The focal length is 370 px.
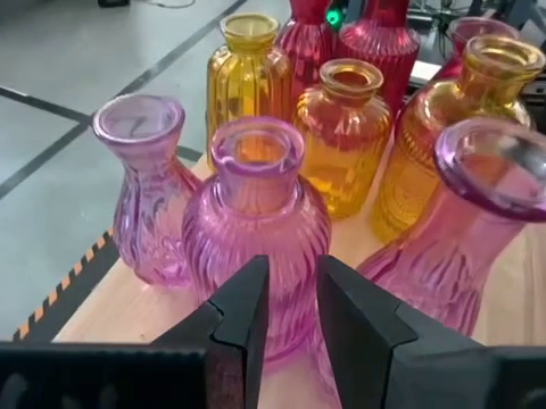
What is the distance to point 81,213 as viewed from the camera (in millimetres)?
1565

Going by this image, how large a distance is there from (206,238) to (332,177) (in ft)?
0.405

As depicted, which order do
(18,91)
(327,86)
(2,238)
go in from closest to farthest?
(327,86), (2,238), (18,91)

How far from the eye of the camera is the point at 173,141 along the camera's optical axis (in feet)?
0.517

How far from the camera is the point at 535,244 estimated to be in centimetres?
43.6

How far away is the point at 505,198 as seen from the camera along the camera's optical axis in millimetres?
84

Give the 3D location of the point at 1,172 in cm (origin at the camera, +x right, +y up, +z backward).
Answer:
(-129.5, 15.5, -171.4)

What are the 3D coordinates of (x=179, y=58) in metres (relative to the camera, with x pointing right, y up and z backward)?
(-0.641, 0.998, -2.503)

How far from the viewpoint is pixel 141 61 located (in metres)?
2.458

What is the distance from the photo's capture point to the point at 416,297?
12.1 cm

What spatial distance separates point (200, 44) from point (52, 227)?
5.679 ft

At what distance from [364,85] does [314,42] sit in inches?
3.51

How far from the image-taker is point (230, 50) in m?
0.221

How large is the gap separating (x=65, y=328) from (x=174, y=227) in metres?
0.093

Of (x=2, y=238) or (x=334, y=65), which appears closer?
(x=334, y=65)

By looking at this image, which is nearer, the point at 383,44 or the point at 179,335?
the point at 179,335

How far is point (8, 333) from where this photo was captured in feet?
3.923
